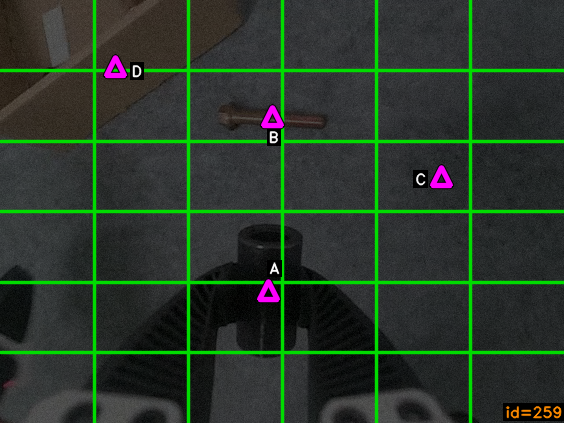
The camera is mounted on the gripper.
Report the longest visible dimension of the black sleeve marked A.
1.6 inches
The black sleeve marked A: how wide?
0.7 inches
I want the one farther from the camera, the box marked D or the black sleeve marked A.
the box
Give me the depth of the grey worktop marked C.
10.2 inches
